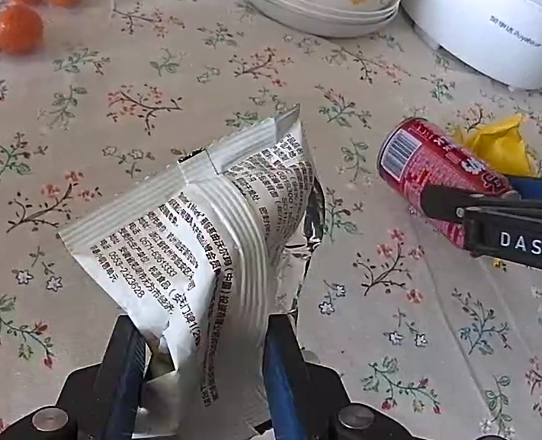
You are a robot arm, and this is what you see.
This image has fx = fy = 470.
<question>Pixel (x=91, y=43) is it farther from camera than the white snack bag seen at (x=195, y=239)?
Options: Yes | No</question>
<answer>Yes</answer>
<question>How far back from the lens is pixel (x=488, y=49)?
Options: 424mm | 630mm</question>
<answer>424mm</answer>
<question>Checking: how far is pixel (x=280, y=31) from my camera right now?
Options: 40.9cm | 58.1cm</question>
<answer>40.9cm</answer>
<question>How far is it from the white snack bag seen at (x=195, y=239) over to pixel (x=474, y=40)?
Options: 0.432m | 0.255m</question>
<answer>0.432m</answer>
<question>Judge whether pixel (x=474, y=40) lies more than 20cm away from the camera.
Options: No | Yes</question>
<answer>Yes</answer>
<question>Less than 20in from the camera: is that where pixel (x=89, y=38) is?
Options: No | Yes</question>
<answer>Yes</answer>
